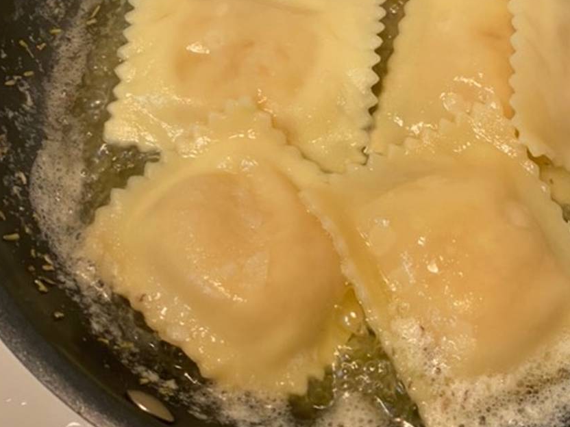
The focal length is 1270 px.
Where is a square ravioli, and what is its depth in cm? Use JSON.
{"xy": [461, 255], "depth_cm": 33.8}
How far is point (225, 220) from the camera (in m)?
0.34
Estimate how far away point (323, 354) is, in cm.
33.7
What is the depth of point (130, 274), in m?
0.34
